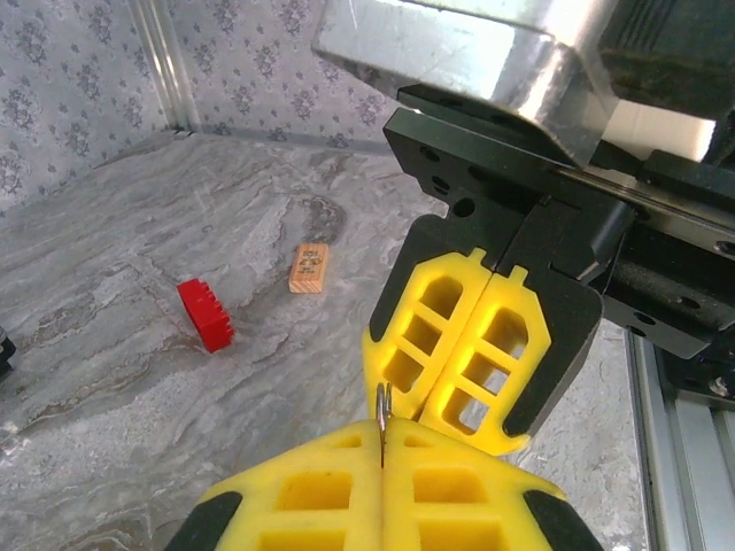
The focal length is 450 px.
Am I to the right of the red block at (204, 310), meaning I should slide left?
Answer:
yes
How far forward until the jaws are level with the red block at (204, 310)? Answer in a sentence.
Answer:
I'd say 25.0 cm.
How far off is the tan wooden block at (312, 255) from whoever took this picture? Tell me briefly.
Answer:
44.7 cm, roughly.
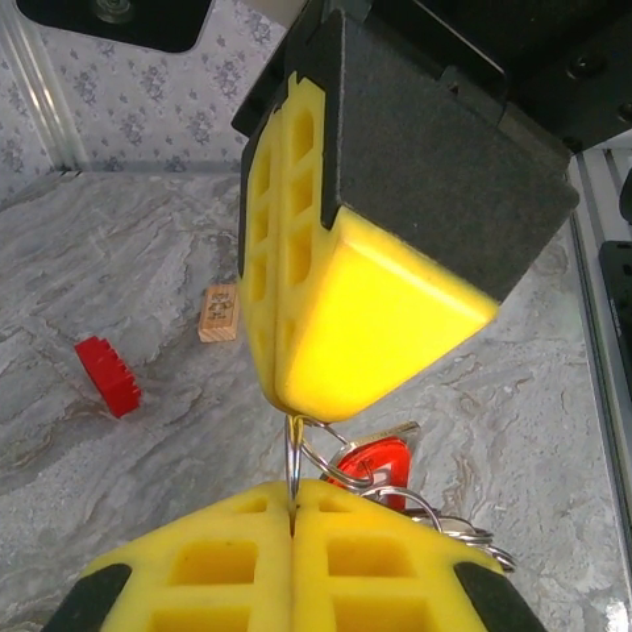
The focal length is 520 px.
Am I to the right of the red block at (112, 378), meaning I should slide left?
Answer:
yes
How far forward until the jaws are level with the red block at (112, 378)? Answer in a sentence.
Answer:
I'd say 24.6 cm.
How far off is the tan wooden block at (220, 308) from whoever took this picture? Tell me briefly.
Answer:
44.3 cm, roughly.
